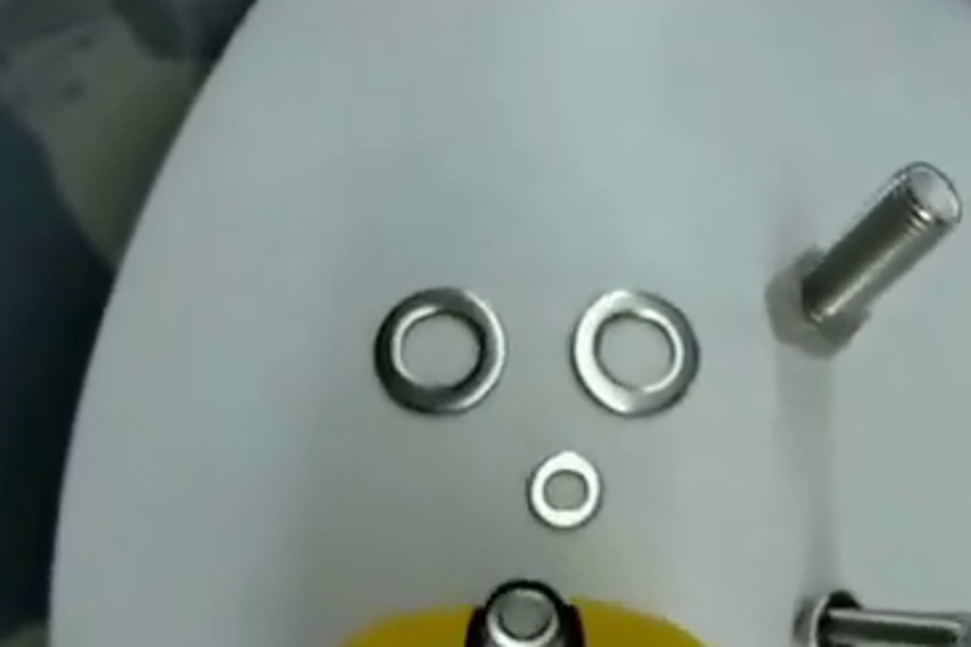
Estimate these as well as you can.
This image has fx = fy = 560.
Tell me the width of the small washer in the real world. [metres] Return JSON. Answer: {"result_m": 0.018}
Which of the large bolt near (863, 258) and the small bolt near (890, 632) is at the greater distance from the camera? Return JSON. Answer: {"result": "large bolt"}
